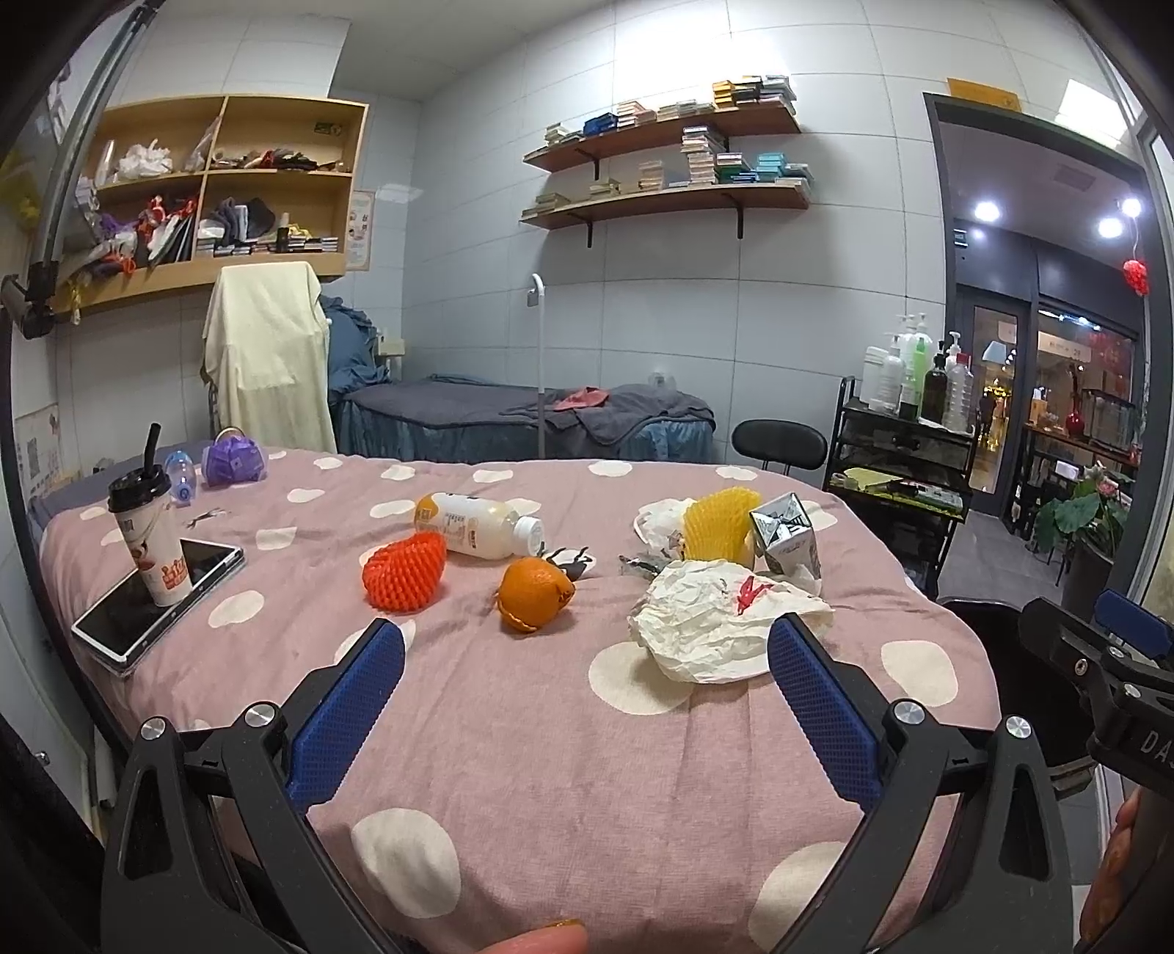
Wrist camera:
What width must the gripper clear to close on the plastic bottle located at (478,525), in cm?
roughly 6.2 cm

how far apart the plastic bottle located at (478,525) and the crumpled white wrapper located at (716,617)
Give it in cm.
roughly 25.2 cm

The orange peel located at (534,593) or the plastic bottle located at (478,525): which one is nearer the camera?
the orange peel

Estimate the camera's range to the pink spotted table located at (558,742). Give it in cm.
roughly 22.2 cm

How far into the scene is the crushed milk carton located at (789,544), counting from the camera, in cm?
roughly 35.0 cm

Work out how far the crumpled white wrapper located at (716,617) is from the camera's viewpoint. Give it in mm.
roughly 289 mm

